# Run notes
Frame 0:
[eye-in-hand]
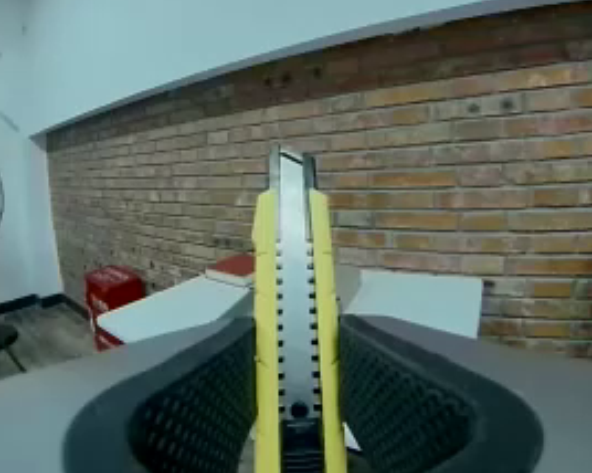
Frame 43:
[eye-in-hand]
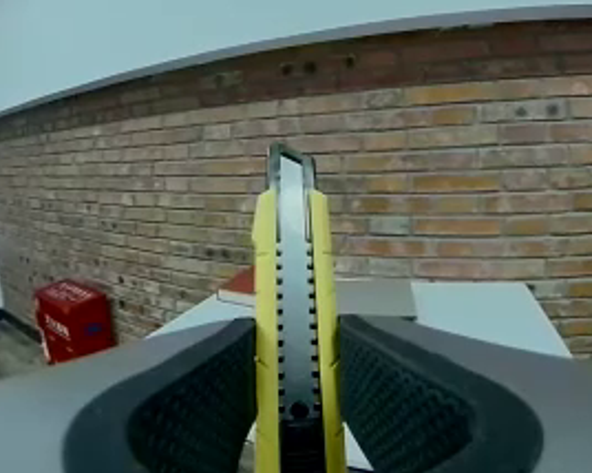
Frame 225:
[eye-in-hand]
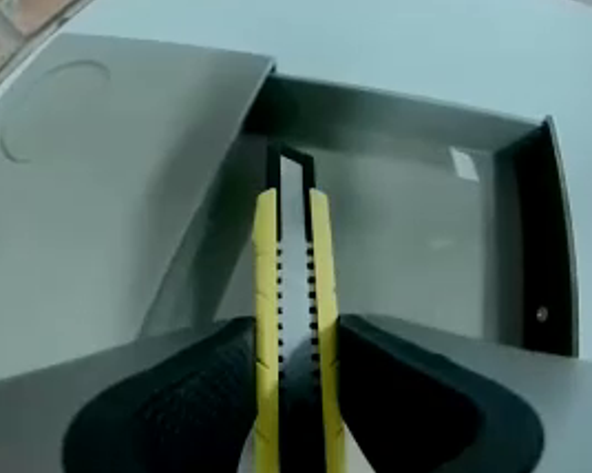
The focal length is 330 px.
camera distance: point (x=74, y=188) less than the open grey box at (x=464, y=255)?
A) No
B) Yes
B)
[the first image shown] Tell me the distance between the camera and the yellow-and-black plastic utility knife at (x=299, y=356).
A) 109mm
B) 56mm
A)
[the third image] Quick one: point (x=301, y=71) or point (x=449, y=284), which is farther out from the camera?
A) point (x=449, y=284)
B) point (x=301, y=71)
B)
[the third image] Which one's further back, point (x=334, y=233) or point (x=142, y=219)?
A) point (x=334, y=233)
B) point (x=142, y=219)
A)
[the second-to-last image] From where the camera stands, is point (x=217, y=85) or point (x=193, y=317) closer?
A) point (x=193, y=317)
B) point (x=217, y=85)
A)
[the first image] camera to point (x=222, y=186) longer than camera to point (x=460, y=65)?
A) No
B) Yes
B)
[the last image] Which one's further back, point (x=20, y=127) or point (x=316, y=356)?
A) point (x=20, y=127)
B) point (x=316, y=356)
A)
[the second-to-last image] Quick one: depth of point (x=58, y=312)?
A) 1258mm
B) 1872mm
A)
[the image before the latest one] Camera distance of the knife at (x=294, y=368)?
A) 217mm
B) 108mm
B)
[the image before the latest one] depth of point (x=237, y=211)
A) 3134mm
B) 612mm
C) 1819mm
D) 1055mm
D)
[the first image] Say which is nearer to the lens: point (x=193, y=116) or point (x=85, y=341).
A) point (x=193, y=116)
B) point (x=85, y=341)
A)
